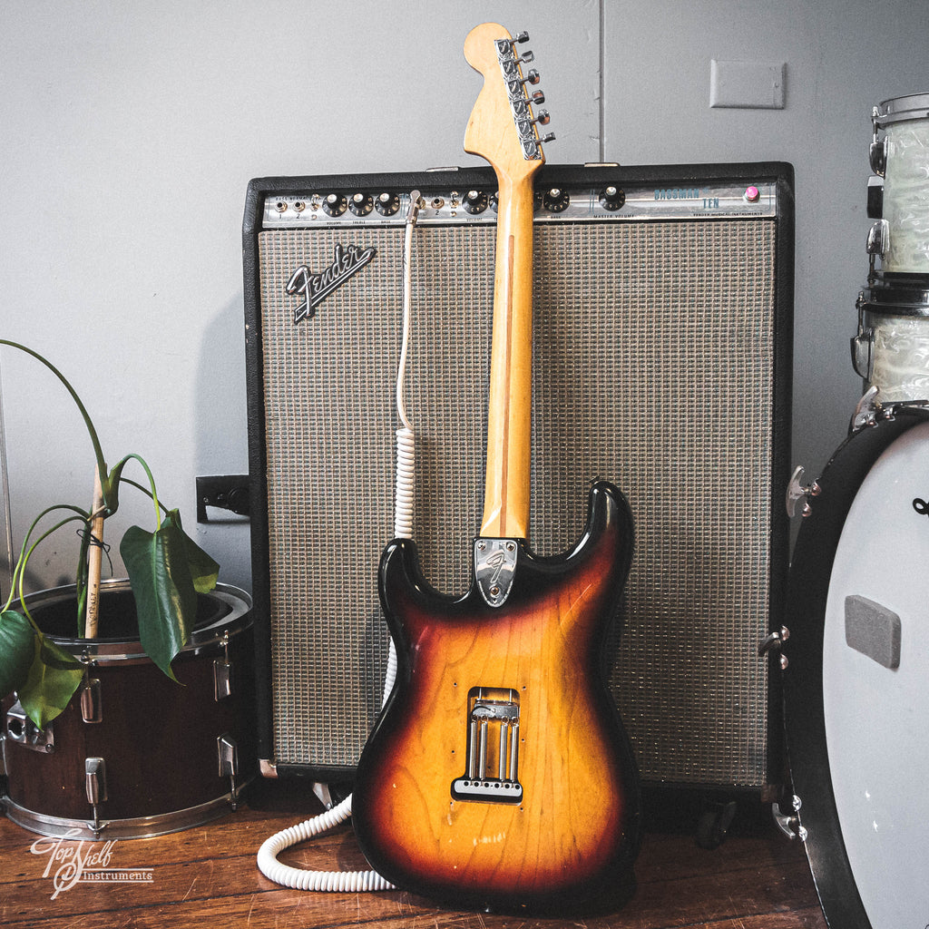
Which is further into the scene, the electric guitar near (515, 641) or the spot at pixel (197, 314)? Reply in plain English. The spot at pixel (197, 314) is deeper.
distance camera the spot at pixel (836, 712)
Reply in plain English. It's about 1.35 m away.
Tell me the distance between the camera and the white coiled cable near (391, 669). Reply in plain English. Close to 1.50 m.
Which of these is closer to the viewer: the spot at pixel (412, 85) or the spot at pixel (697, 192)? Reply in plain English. The spot at pixel (697, 192) is nearer.
